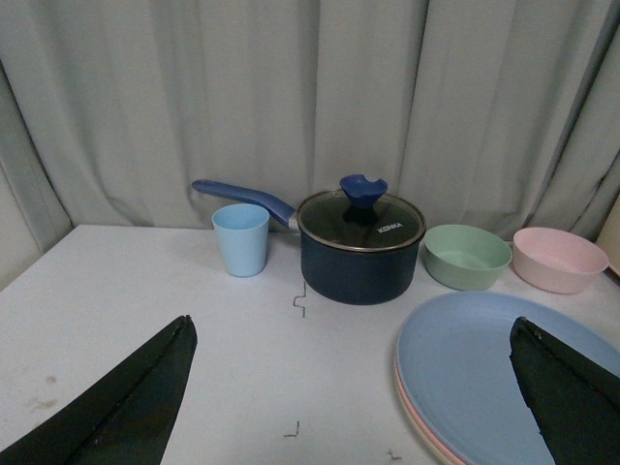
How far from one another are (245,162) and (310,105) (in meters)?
0.124

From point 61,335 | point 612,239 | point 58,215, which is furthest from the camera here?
point 58,215

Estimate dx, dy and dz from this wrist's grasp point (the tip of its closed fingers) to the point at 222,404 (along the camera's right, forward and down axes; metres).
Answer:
(-0.093, 0.270, 0.139)

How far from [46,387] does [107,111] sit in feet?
1.178

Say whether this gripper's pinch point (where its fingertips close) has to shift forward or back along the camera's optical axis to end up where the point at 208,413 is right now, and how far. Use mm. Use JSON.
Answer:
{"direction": "forward", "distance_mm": 262}

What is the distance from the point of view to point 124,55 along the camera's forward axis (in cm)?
47.8

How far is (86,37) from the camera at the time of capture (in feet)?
1.575

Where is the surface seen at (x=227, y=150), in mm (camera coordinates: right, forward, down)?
(-118, 552, -125)

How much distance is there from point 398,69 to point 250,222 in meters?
0.283

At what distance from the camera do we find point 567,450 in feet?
0.267

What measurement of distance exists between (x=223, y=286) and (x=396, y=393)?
270 mm

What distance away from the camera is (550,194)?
585mm

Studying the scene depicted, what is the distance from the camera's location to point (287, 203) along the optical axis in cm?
56.6

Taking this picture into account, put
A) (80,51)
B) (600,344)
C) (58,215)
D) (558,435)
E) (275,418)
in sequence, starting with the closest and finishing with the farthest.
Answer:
(558,435) → (275,418) → (600,344) → (80,51) → (58,215)

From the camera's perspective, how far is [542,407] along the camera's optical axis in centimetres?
8.8

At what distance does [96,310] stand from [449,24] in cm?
55.3

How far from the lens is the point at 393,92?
0.501 m

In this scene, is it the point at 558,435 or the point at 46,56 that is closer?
the point at 558,435

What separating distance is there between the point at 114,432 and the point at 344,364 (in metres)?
0.370

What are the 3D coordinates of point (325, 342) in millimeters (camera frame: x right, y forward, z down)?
(19, 444, 119)

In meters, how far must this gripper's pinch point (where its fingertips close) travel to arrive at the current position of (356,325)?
0.380

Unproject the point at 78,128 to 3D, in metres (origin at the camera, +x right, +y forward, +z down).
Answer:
(-0.326, 0.541, -0.155)

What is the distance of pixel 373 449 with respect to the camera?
1.095 ft

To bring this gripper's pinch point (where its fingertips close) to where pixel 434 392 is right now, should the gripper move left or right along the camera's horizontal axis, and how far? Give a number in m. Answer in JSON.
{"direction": "right", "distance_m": 0.113}

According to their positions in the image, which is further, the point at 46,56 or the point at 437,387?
the point at 46,56

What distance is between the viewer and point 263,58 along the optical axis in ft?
1.583
